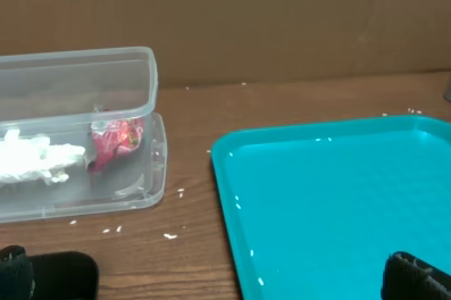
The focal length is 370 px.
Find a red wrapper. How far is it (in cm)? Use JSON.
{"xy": [115, 134], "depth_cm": 32.1}
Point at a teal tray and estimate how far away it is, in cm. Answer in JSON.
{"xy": [348, 192], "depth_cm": 37.1}
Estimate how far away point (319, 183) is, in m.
0.39
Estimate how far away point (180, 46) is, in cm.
59.4
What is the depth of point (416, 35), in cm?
60.5
